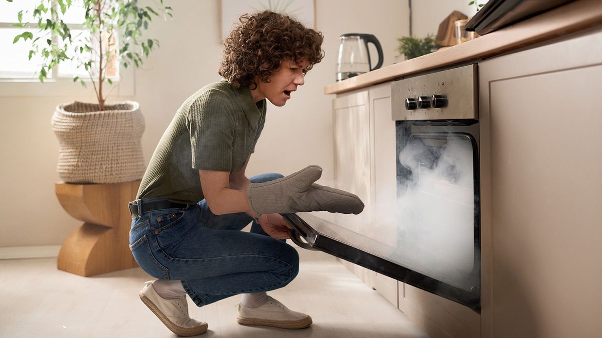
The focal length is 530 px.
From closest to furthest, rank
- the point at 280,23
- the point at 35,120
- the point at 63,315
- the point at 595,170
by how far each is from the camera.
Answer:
the point at 595,170 → the point at 280,23 → the point at 63,315 → the point at 35,120

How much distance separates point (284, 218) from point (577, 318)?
0.79 meters

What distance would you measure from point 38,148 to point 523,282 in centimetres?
269

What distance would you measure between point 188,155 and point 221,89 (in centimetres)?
23

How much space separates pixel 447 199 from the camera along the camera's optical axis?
4.98 ft

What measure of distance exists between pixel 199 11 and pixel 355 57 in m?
0.96

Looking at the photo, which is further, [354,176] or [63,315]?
[354,176]

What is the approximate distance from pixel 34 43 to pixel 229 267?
200 cm

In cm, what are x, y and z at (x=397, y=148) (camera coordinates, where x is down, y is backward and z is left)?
(-7, -183, -33)

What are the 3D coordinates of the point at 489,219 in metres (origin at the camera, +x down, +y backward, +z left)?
(0.12, -1.30, -0.46)

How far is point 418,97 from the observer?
62.9 inches

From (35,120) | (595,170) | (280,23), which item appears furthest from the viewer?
(35,120)

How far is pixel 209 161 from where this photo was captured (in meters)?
1.42

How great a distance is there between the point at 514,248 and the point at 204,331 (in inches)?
42.4

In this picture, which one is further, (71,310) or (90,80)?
(90,80)

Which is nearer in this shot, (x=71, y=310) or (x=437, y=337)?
(x=437, y=337)

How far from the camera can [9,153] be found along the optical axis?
2959 millimetres

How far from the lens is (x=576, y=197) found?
39.3 inches

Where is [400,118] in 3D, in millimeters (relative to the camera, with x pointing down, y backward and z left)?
(-167, -1769, -332)

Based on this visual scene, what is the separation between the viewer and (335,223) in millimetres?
1658

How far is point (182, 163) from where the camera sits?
5.25 feet

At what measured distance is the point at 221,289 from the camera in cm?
167

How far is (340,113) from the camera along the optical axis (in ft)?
8.79
